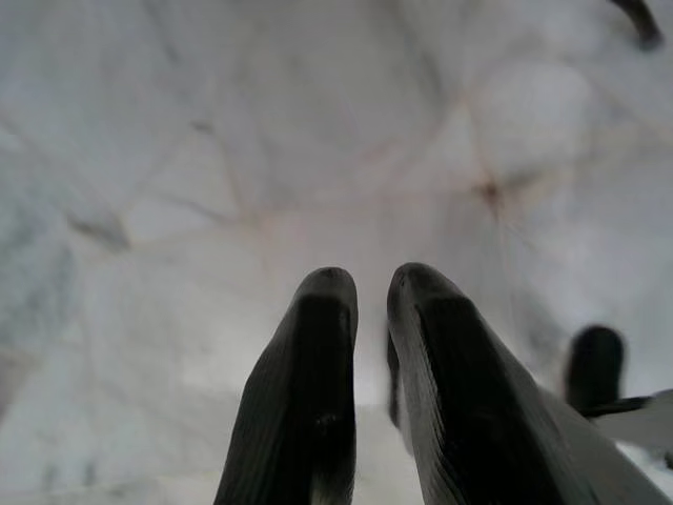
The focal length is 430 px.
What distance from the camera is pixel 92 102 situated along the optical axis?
2.734ft

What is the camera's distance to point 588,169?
2.109 ft

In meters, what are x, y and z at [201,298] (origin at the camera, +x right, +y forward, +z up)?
(-0.225, 0.694, -0.077)

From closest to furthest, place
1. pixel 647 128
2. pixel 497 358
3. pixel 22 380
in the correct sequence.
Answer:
pixel 497 358 < pixel 647 128 < pixel 22 380

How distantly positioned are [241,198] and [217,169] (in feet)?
0.241

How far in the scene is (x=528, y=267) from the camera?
25.57 inches

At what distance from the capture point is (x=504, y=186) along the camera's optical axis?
65.2cm

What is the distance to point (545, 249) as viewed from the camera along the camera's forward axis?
0.647m

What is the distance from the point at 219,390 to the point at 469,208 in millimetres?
494

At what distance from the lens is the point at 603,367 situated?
64.0 centimetres

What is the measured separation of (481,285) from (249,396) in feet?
2.075

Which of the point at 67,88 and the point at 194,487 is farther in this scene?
the point at 67,88

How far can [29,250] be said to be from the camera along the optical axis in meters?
0.782

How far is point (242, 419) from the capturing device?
6.6 cm

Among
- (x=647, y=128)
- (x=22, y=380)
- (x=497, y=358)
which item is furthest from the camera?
(x=22, y=380)

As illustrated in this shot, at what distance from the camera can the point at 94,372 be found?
0.724 metres

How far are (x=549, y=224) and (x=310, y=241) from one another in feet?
1.201

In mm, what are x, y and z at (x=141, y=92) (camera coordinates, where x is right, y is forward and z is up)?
(-382, 817, 305)

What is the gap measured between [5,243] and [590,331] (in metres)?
1.024

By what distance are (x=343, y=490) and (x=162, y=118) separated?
0.847 metres

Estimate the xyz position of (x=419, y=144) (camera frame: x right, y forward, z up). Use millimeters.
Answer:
(123, 664, 165)

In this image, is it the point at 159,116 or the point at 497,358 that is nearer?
the point at 497,358

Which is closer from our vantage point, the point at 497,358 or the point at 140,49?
the point at 497,358
